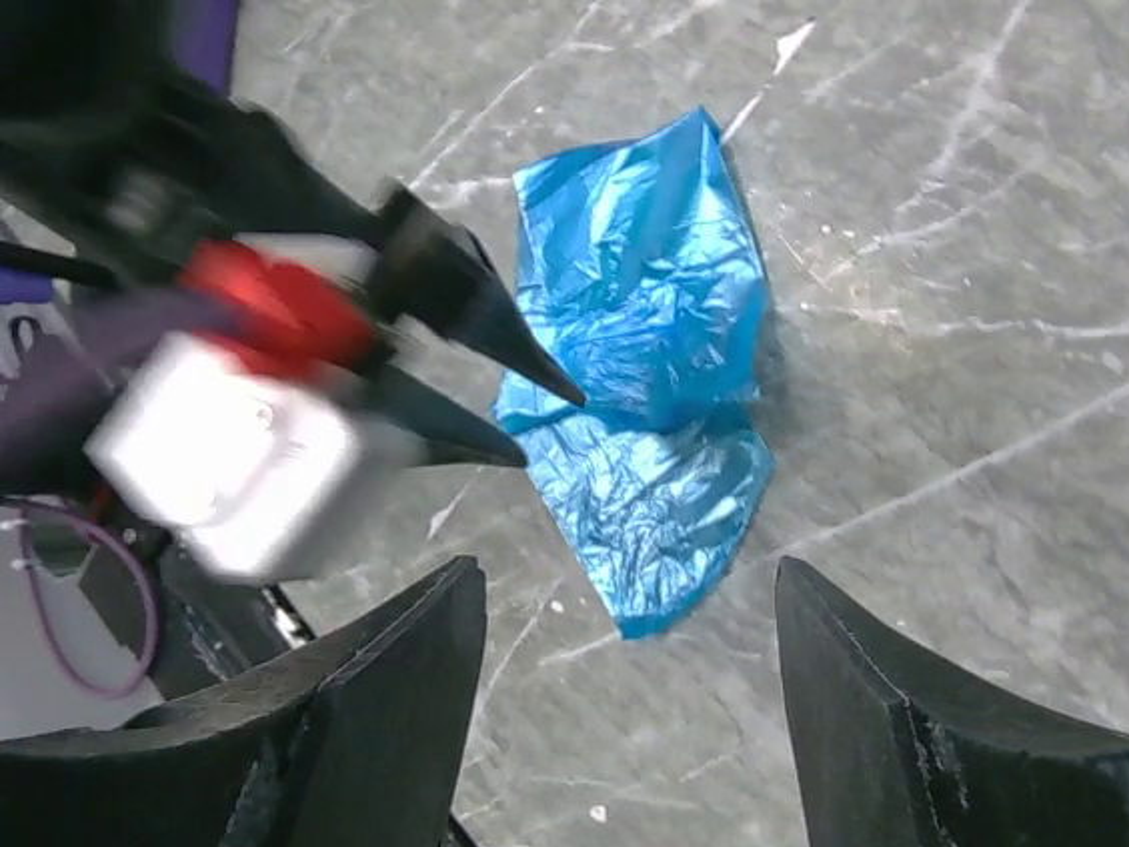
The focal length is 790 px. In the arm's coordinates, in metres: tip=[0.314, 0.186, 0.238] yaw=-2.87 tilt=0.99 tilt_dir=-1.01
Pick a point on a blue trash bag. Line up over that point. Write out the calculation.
Blue trash bag: pixel (643, 289)
Where the gripper would land: (845, 542)
Error right in the image ≈ -0.091 m
Error up in the image ≈ 0.121 m
Image right, in the arm's axes = (cos(yaw), sin(yaw)) = (cos(-2.87), sin(-2.87)) = (-0.963, -0.268)
Image up, in the arm's axes = (-sin(yaw), cos(yaw)) = (0.268, -0.963)
Move = error right × image right + error up × image up = -0.091 × (-0.963, -0.268) + 0.121 × (0.268, -0.963) = (0.120, -0.092) m
Target = tip + move = (0.314, 0.186) + (0.120, -0.092) = (0.434, 0.094) m
Length of the move = √(0.120² + (-0.092)²) = 0.151 m
Lined up to begin with (within 0.02 m)? 0.151 ≥ 0.02, so no
